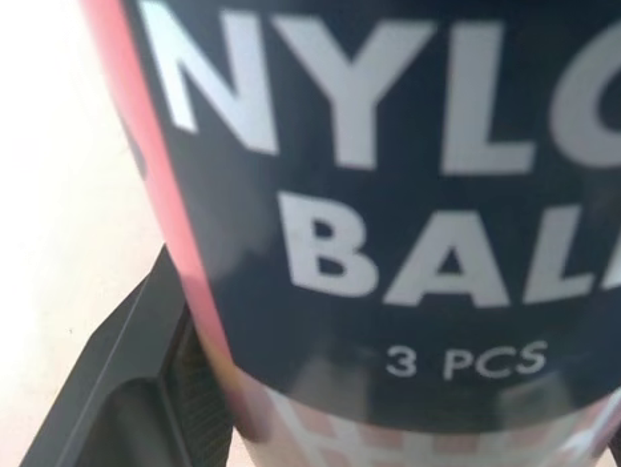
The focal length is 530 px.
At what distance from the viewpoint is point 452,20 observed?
34mm

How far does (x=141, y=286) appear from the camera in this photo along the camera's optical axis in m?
0.071

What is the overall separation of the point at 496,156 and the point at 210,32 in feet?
0.081

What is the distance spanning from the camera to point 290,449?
0.062 m

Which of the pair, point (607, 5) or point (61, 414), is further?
point (61, 414)

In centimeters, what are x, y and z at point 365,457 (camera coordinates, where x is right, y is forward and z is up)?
(0.6, 5.8, -2.5)

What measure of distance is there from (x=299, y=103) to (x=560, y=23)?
2.0 cm

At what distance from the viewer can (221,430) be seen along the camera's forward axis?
0.071 meters

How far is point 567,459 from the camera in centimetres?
6.0

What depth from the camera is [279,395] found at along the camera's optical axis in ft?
0.188

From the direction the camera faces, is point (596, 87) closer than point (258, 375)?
Yes

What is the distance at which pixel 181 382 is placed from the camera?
6.2 centimetres

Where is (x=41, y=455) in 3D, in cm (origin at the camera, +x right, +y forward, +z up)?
(-2.8, 5.8, -2.3)

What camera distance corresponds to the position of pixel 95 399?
0.059 m

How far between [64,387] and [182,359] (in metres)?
0.013

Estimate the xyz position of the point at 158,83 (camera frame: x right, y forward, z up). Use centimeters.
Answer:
(-1.4, 4.7, 1.4)

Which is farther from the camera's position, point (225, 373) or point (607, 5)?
point (225, 373)

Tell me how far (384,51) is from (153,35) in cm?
2.0

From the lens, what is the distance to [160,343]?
6.2cm
